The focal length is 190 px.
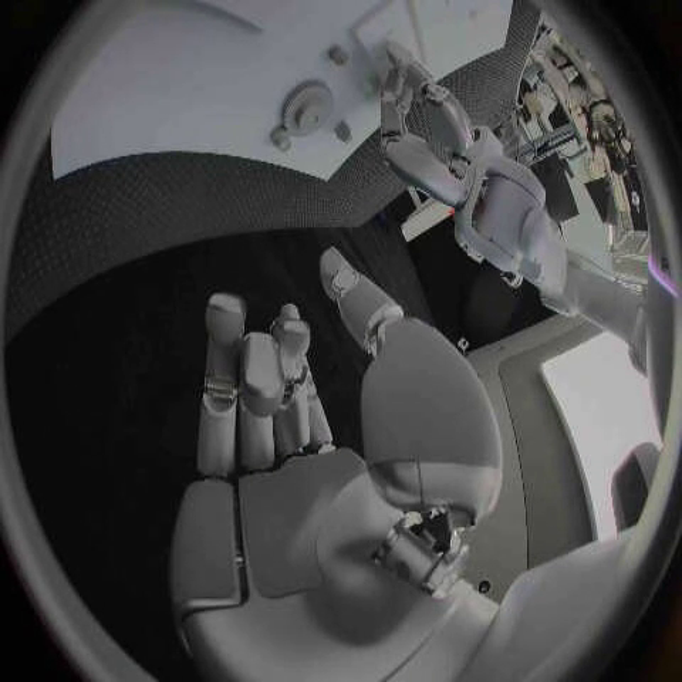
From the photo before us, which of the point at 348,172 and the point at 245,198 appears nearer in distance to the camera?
the point at 245,198

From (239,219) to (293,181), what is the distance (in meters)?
0.104

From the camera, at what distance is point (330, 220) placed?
520 mm

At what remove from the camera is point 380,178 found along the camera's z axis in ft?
1.394

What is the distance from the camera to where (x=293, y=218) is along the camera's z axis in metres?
0.387

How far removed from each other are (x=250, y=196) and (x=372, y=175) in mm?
304

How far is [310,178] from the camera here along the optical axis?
0.956 feet

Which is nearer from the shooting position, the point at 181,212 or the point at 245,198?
the point at 181,212

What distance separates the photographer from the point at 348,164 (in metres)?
0.309

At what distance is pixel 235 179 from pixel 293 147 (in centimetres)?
8.4

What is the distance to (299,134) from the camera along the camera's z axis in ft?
0.558

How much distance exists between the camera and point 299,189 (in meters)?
0.305

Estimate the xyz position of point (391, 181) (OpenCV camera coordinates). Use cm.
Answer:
(16.3, -37.4, 47.5)

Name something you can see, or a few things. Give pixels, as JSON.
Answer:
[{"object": "board", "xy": [171, 85]}]

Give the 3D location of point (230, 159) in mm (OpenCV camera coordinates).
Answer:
(-122, -167, 164)

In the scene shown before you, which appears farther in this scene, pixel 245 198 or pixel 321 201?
pixel 321 201

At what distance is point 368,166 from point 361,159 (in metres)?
0.046

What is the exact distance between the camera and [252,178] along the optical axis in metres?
0.213
